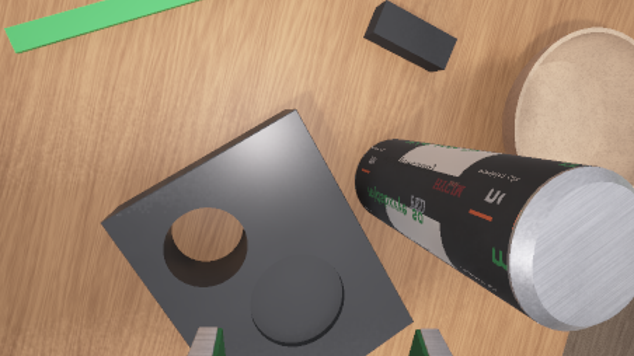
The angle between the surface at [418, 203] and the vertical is 0 degrees.
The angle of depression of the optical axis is 72 degrees.
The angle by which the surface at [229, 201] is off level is 0 degrees.
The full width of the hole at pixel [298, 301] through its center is 5.3 cm.
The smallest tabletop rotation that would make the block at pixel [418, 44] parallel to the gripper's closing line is 22 degrees.
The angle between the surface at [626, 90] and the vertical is 34 degrees.
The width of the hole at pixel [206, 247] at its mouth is 4.2 cm.
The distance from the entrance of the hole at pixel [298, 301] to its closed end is 0.4 cm.
